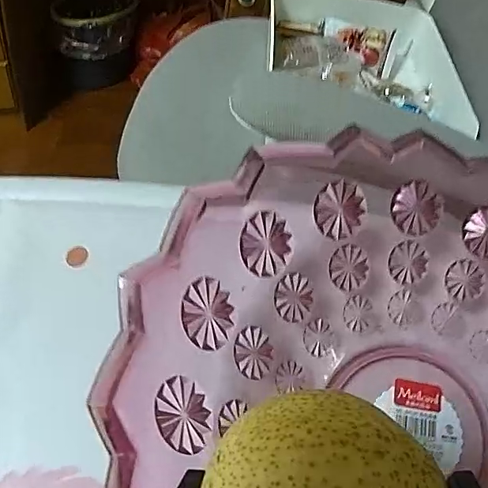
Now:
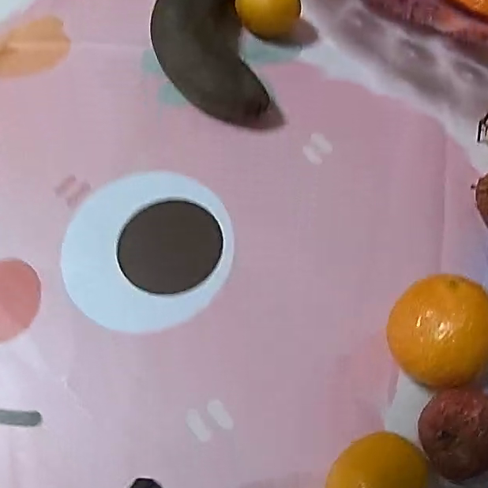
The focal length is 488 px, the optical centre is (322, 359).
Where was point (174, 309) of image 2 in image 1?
out of view
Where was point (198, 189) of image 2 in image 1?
out of view
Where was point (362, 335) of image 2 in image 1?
out of view
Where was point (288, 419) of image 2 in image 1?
out of view
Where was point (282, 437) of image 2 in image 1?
out of view
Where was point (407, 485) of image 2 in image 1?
out of view
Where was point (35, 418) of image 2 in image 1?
out of view
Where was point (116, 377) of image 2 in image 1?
out of view
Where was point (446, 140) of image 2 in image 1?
out of view
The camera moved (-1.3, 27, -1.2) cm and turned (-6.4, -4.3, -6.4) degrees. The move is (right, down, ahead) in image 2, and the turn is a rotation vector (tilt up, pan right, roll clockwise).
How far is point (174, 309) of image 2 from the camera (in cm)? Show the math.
In image 1: out of view, so can't triangulate
Depth: about 17.1 cm
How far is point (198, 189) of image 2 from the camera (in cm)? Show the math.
In image 1: out of view, so can't triangulate
Depth: about 18.4 cm
